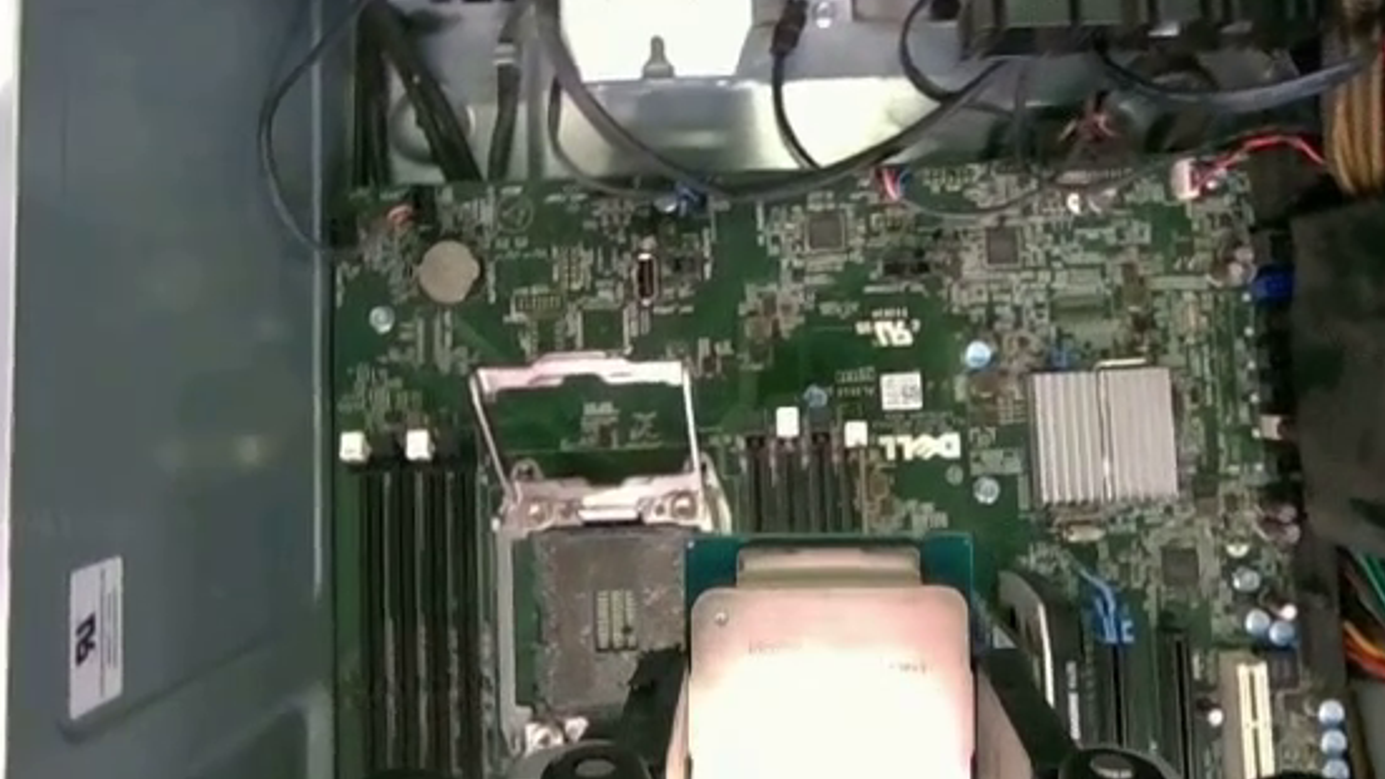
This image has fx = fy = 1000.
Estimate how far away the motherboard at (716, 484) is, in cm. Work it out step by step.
Actual size ≈ 30.6 cm
Edges: (335, 484), (1280, 484)
Apparent size = 1280 - 335 = 945 px
Depth = focal length * actual size / apparent size = 1000 * 30.6 / 945 = 32.4 cm
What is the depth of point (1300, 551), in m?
0.31
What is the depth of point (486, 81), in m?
0.35
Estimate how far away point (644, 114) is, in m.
0.35
